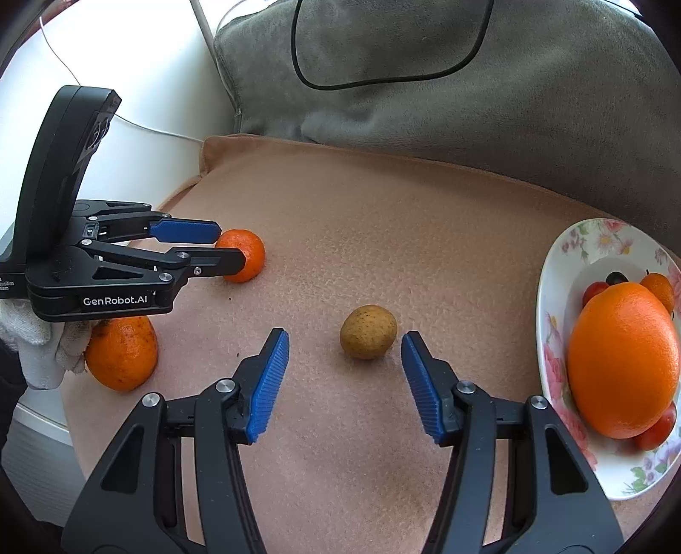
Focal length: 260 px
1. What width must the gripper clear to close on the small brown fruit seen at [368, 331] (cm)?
2.6 cm.
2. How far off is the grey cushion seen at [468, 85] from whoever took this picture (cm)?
13.2 cm.
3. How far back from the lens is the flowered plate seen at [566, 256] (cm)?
11.3 cm.
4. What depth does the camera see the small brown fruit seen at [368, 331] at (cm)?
12.3 cm.
